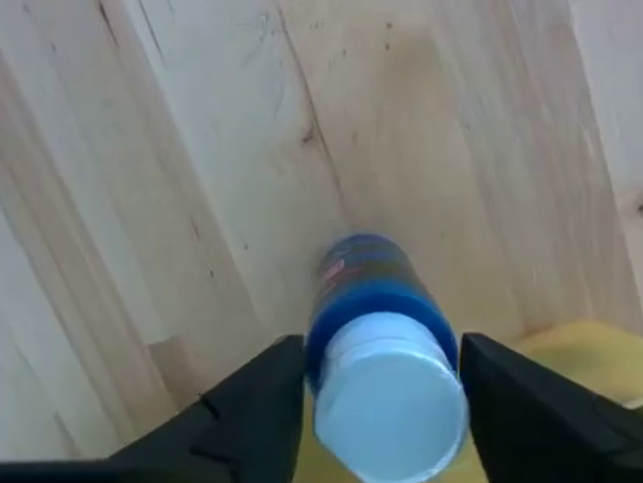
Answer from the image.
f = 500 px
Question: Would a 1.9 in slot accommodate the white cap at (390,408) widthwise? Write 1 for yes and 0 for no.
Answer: 1

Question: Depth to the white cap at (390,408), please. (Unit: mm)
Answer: Approximately 85 mm.

